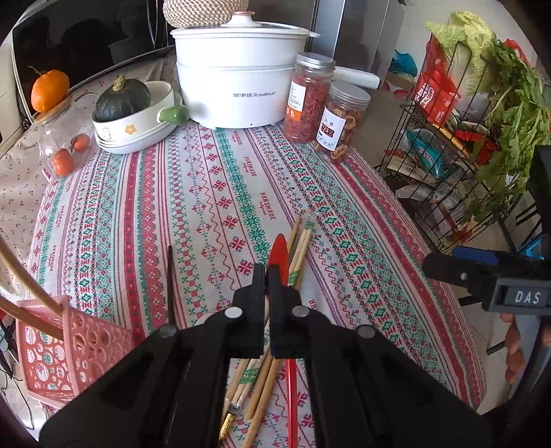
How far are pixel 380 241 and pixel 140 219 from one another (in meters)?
0.294

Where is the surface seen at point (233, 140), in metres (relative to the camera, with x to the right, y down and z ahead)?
(-0.052, -0.122, 0.319)

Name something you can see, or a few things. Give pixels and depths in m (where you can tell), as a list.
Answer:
- striped tablecloth [214, 193]: 0.256 m
- white electric pot [238, 86]: 0.256 m
- single black chopstick [169, 283]: 0.185 m
- pink perforated basket [69, 345]
- green squash [122, 100]: 0.225 m
- red plastic spoon [280, 248]: 0.152 m

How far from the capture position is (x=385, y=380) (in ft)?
0.126

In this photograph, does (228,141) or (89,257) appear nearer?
(89,257)

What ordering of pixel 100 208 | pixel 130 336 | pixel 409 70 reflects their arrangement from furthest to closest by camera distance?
pixel 409 70 > pixel 100 208 > pixel 130 336

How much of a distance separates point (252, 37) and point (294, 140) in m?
0.181

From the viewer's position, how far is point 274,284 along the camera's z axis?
0.316 ft

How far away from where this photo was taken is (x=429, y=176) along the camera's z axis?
0.326 metres

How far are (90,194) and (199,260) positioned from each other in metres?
0.211

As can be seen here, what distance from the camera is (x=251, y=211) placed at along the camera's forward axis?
0.247m

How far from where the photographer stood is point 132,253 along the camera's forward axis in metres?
0.198

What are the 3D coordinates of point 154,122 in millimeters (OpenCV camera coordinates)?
(-167, -141, 261)

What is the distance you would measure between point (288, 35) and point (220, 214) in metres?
0.255

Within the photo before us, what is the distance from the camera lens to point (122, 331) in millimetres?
135

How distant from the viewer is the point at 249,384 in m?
0.132

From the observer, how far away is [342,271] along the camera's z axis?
0.691 ft

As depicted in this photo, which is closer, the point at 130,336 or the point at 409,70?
the point at 130,336
